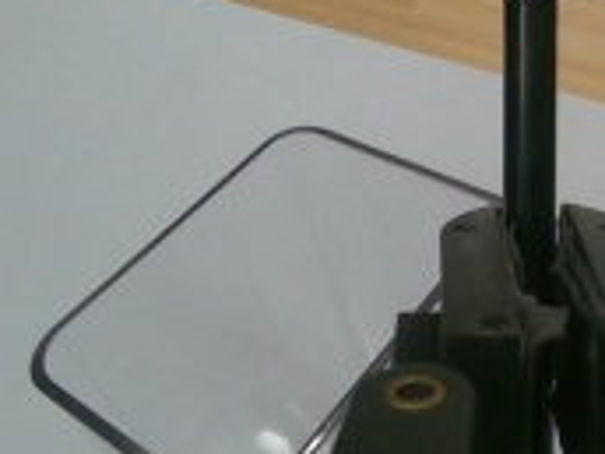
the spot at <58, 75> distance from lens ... 37.6 centimeters.
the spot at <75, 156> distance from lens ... 33.0 centimeters.
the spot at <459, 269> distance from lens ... 9.0 centimeters.
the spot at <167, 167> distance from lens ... 31.2 centimeters.
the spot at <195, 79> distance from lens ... 35.0 centimeters.
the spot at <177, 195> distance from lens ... 29.9 centimeters.
